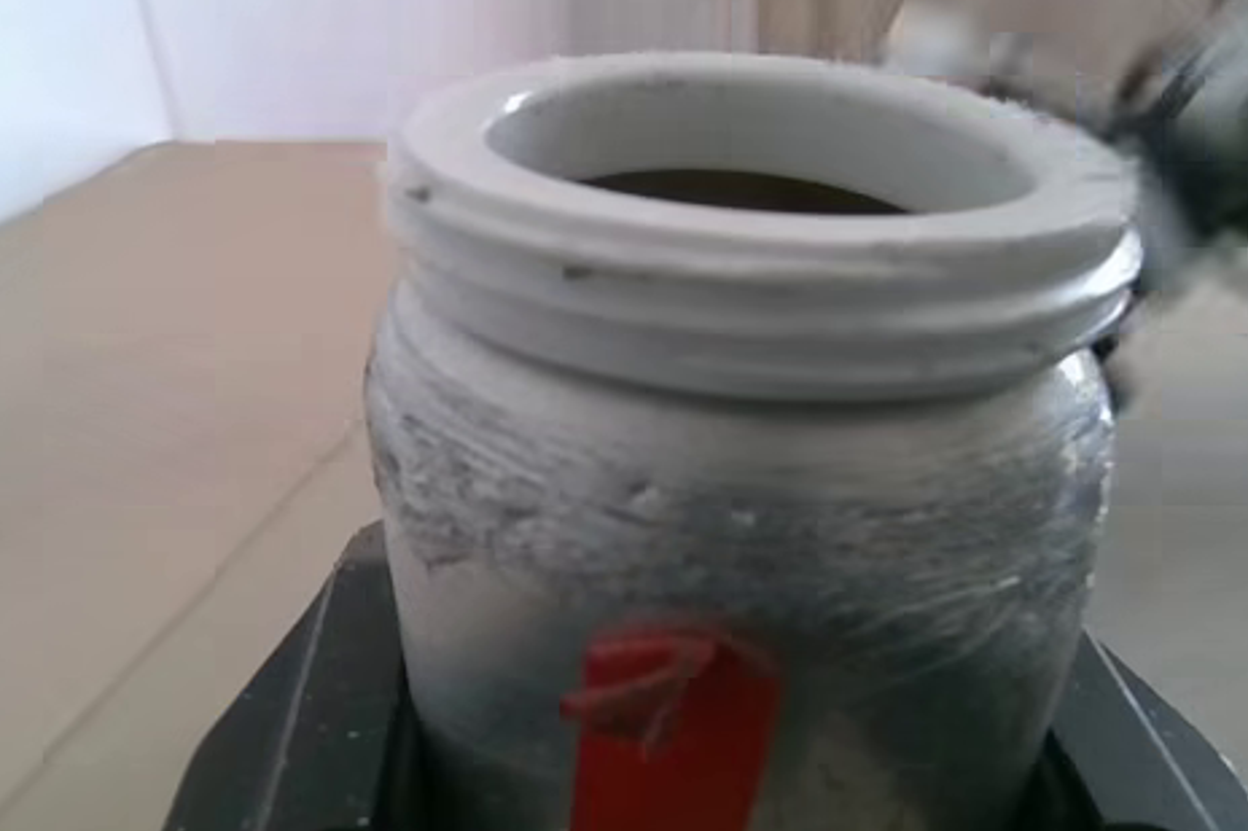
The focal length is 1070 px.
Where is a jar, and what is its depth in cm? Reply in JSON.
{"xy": [735, 383], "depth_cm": 5.2}
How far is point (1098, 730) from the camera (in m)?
0.07
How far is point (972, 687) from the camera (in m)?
0.06
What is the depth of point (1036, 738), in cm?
6.3
